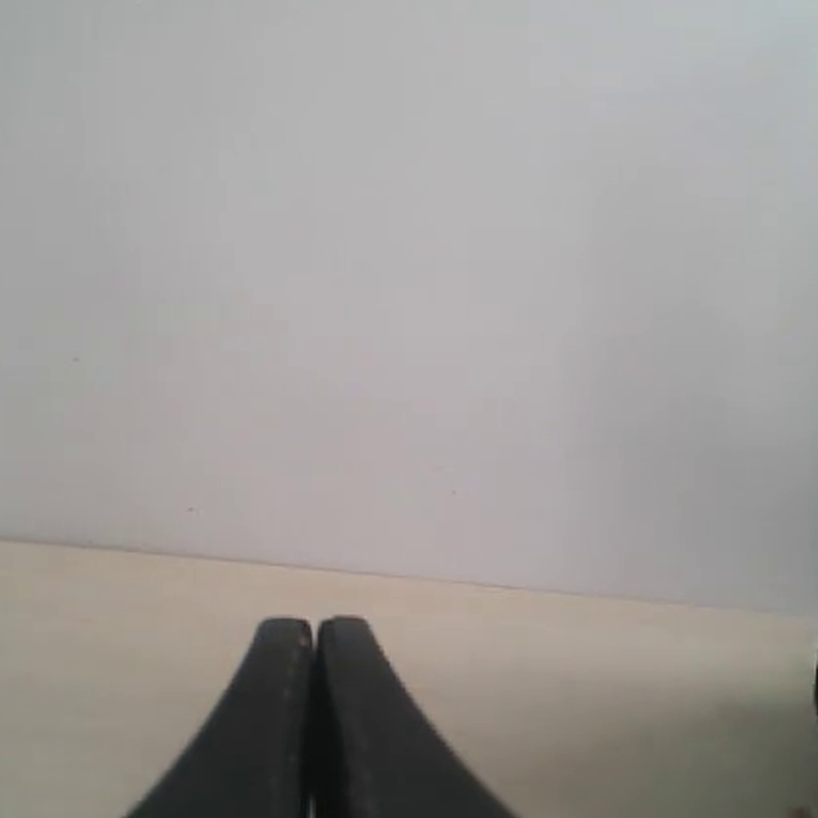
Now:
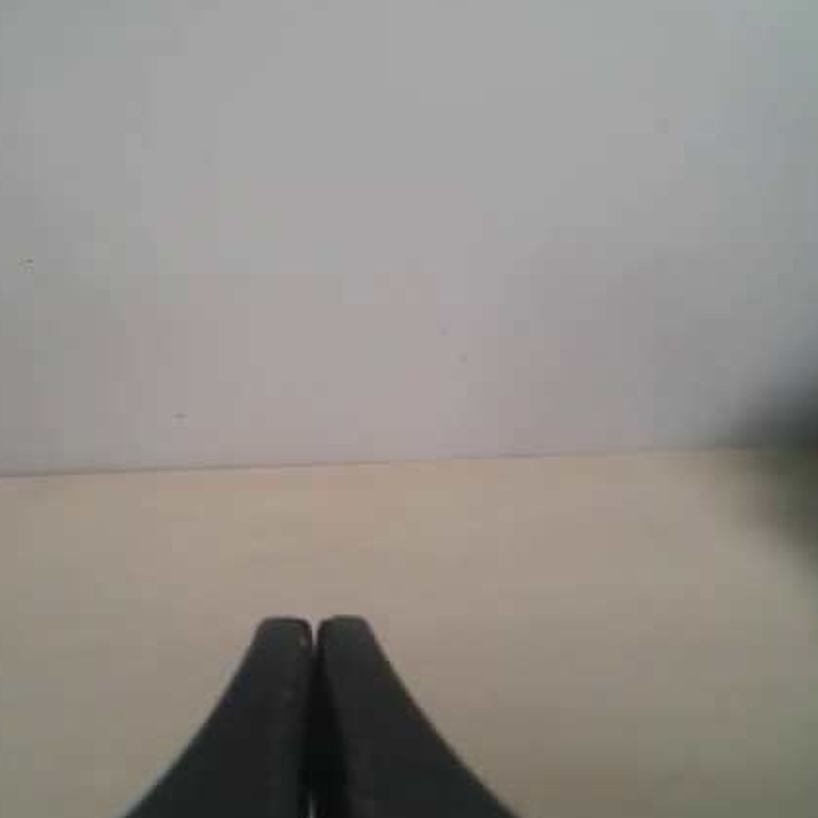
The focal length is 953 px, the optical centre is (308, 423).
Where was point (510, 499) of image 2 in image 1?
[481, 632]
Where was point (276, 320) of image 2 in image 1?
[290, 441]
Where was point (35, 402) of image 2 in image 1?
[67, 484]
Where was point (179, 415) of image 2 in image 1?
[193, 512]
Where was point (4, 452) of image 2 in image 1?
[33, 524]
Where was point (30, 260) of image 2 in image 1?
[78, 364]
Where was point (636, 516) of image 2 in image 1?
[592, 666]
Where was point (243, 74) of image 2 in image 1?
[285, 233]
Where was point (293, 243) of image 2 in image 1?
[313, 378]
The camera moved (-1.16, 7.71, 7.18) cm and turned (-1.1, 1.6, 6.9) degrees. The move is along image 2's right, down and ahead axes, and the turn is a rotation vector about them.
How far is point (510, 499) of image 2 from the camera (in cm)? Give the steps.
Same point in image 1: (481, 632)
Lens distortion: small
With the camera's turn undone = (481, 632) rotated by (1.1, -1.6, -6.9) degrees = (476, 591)
Parallax in y = 591 - 499 = 92 px
Pixels from centre = 591 - 423 = 168 px
Depth = (focal length * move down - pixels from centre * move ahead) / parallax = (953 * 7.71 - 168 * 7.18) / 92 = (7347.63 - 1206.24) / 92 = 6141.39 / 92 = 66.8 cm
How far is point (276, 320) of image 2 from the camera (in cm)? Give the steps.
Same point in image 1: (290, 441)
Lens distortion: small
With the camera's turn undone = (290, 441) rotated by (1.1, -1.6, -6.9) degrees = (265, 426)
Parallax in y = 426 - 320 = 106 px
Pixels from centre = 426 - 423 = 3 px
Depth = (focal length * move down - pixels from centre * move ahead) / parallax = (953 * 7.71 - 3 * 7.18) / 106 = (7347.63 - 21.54) / 106 = 7326.09 / 106 = 69.1 cm
